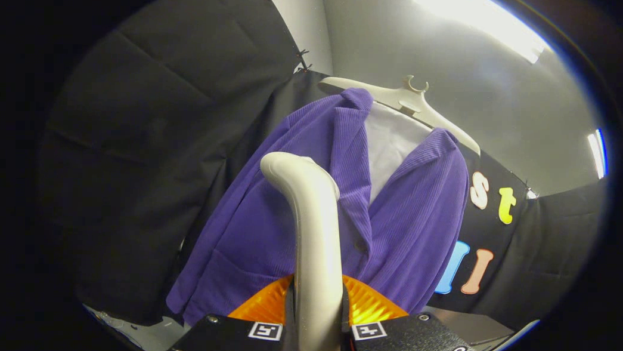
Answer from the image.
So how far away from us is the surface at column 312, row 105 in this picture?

Roughly 314 millimetres.

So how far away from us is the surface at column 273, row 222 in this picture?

Roughly 242 millimetres.

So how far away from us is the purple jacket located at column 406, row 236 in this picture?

Roughly 218 millimetres.

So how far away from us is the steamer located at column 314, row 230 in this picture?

Roughly 118 millimetres.

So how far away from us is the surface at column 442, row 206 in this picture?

Roughly 238 millimetres.

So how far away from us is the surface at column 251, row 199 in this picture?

Roughly 252 millimetres.

